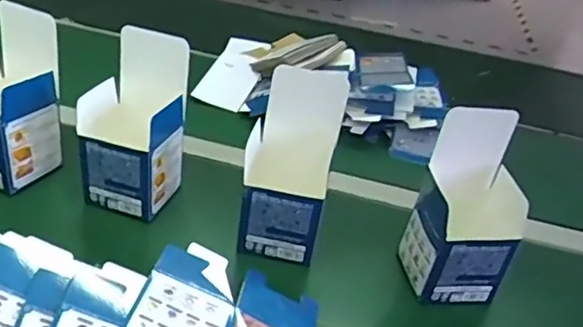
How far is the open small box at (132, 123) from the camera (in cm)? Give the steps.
Edges: (134, 26), (121, 213)
Actual size ≈ 20.2 cm
Apparent size = √((134 − 121)² + (213 − 26)²) = 187 px
Focal length ≈ 560 px
Depth = focal length × actual size ÷ apparent size = 560 × 20.2 ÷ 187 = 60.5 cm
